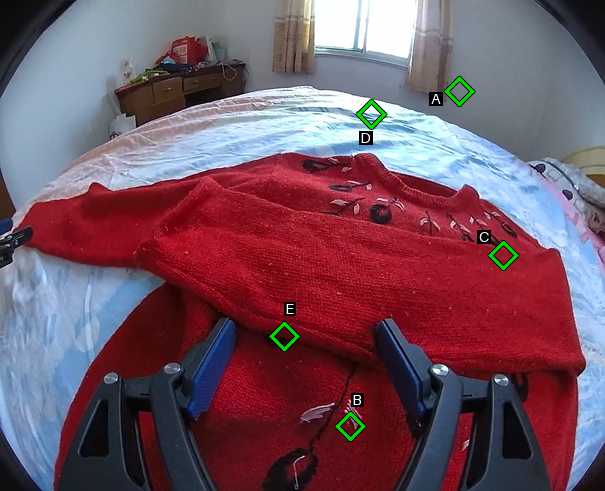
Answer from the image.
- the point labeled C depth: 158 mm
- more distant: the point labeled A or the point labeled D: the point labeled A
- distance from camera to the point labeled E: 106 mm
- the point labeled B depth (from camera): 79 mm
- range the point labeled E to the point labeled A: 2099 mm
